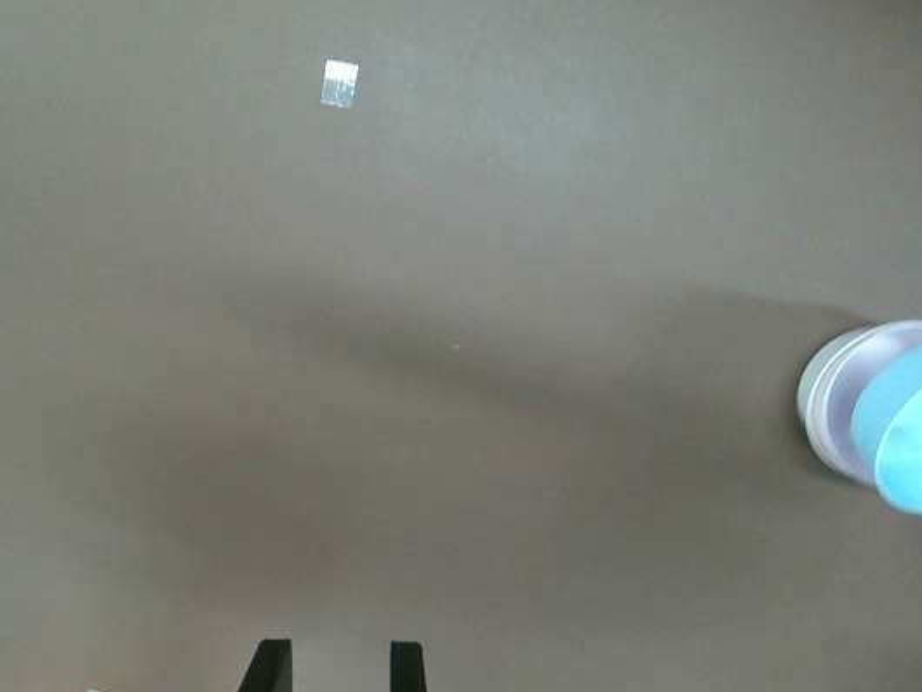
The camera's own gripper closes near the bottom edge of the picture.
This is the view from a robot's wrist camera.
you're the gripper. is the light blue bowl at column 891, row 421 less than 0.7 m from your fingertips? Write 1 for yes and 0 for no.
1
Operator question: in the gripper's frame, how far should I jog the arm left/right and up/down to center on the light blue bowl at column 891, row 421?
right: 0.333 m and up: 0.041 m
